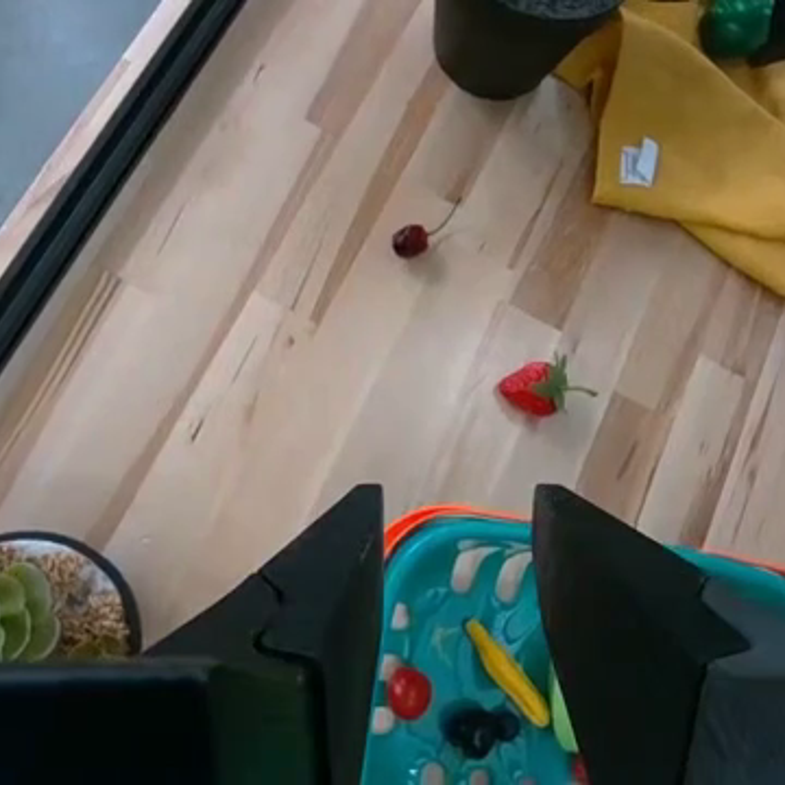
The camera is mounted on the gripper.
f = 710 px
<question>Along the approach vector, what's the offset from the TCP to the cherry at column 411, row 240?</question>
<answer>13.1 inches</answer>
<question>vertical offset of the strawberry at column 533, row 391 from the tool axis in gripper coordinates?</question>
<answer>down 3.1 inches</answer>
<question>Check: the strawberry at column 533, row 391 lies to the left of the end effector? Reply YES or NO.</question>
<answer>NO</answer>
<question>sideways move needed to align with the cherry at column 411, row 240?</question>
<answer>left 0.3 inches</answer>
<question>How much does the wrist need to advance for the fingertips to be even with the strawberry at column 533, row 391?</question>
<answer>11.2 inches</answer>
